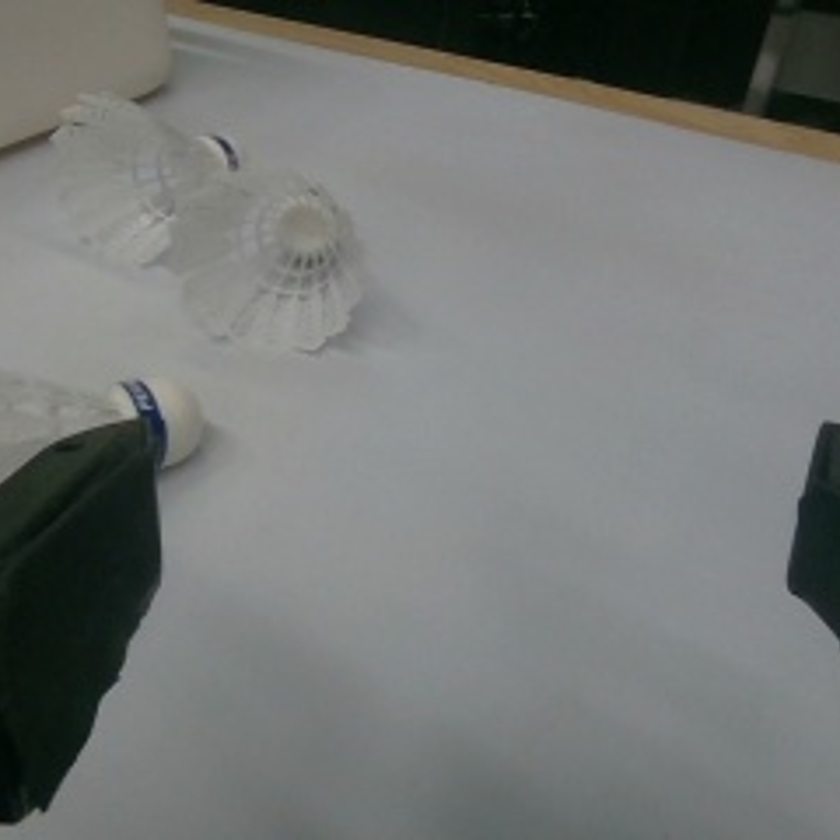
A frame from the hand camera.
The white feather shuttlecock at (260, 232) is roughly 63 millimetres across.
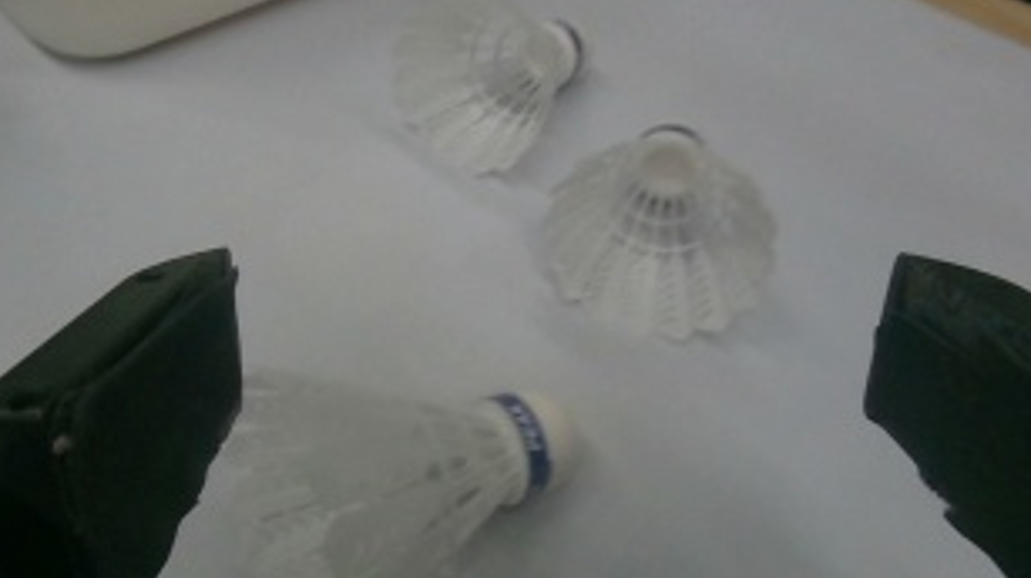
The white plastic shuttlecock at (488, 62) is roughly 60 millimetres across.
